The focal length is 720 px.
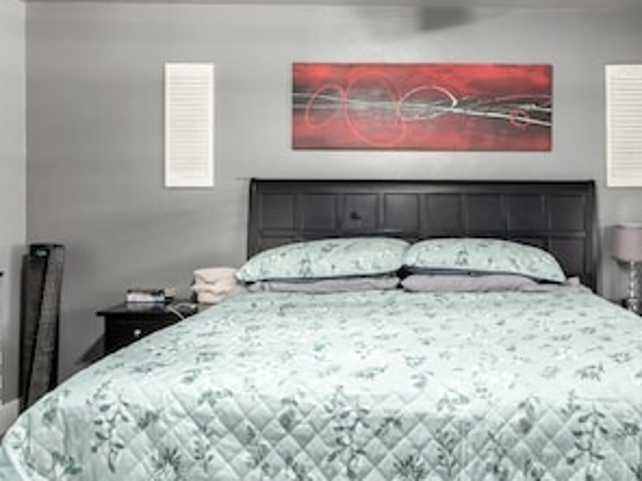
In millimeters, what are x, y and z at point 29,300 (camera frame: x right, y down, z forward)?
(-1616, 339, 4398)

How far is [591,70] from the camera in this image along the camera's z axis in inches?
159

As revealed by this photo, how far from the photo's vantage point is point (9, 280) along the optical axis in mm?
4459

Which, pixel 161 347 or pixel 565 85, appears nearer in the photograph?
pixel 161 347

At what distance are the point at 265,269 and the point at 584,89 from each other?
6.95ft

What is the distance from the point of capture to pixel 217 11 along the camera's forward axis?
4336mm

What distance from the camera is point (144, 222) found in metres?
4.44

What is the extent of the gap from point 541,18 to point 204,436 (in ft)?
10.7

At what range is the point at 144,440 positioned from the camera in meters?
1.83

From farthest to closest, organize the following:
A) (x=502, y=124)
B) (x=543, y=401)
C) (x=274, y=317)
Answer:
(x=502, y=124), (x=274, y=317), (x=543, y=401)

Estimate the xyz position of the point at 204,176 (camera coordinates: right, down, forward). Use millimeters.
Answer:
(-652, -374, 4367)

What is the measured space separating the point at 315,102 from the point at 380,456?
2.83 metres

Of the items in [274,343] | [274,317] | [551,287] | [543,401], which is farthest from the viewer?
[551,287]

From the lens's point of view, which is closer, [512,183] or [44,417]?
[44,417]

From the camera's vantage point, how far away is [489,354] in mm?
2008

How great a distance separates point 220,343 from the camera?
226 cm

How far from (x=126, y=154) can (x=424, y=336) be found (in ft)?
8.99

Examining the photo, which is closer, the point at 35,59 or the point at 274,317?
the point at 274,317

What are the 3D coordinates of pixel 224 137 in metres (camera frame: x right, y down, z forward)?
(-0.54, -0.60, 4.35)

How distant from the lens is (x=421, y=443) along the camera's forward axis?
1.74 m

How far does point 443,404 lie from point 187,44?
10.6 feet

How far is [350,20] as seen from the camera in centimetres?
421

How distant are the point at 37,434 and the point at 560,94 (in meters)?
3.30
